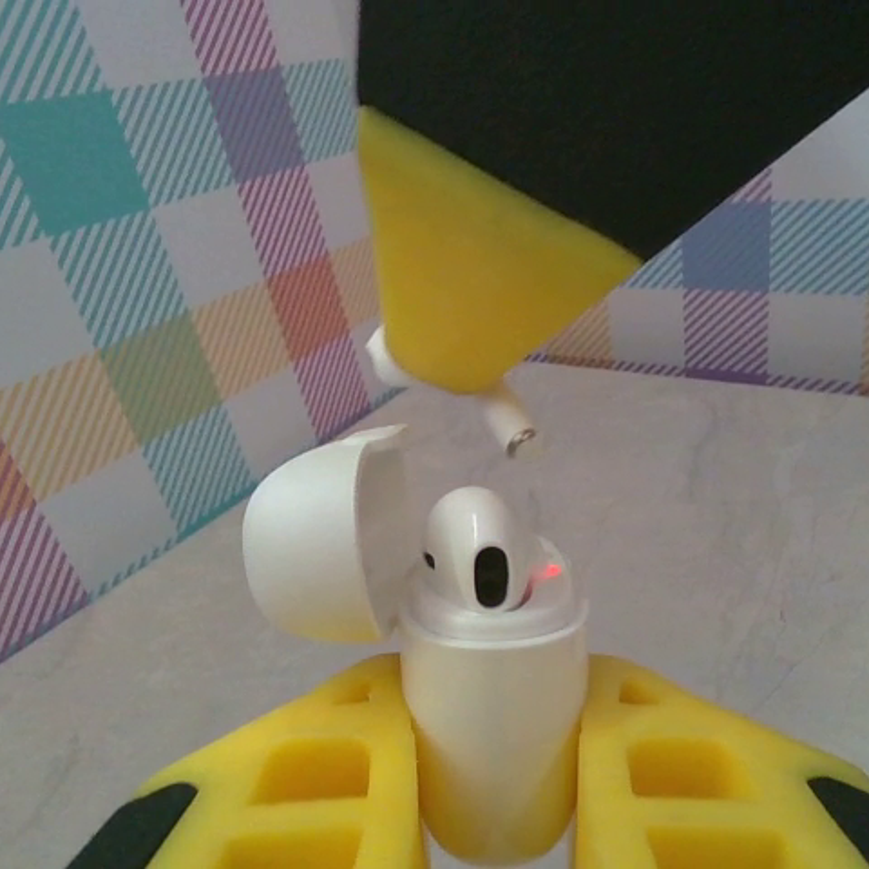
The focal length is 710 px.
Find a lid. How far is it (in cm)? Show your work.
Location: (328, 525)
Endpoints: (318, 447), (341, 640)
Span in the image = sqrt((341 - 318)^2 + (640 - 447)^2) = 194 px
Physical span ≈ 2.0 cm
Depth = focal length * physical span / span in the image = 710 * 2.0 / 194 = 7.3 cm
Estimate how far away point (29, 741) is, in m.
0.42
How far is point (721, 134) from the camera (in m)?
0.07
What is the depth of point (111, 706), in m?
0.44
